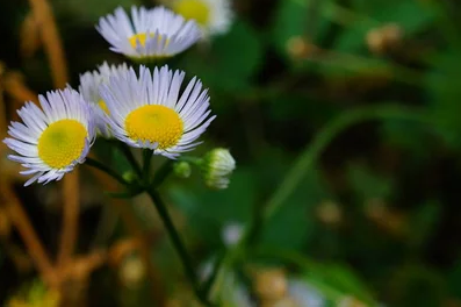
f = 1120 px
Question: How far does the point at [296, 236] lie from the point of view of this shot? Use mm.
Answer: around 259 millimetres

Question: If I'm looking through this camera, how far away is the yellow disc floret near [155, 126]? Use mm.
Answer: around 168 millimetres

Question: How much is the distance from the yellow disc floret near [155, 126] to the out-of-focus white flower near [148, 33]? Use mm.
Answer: around 19 millimetres

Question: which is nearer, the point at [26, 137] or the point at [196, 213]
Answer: the point at [26, 137]

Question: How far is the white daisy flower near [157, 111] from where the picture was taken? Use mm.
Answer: around 171 millimetres

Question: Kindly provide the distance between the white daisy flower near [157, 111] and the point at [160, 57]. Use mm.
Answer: around 16 millimetres

